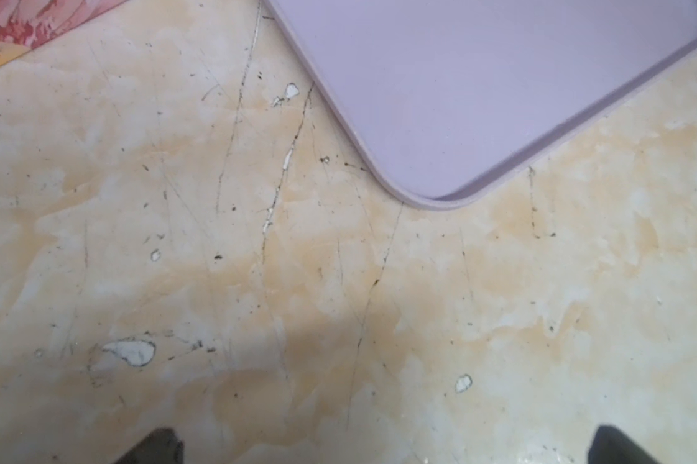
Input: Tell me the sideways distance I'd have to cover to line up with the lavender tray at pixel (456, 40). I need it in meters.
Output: Right 0.042m.
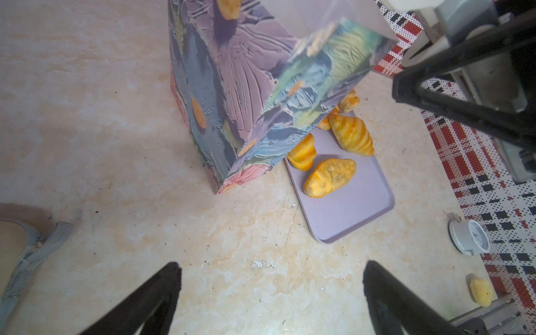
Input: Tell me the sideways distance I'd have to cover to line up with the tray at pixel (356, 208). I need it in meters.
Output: Right 0.193m.
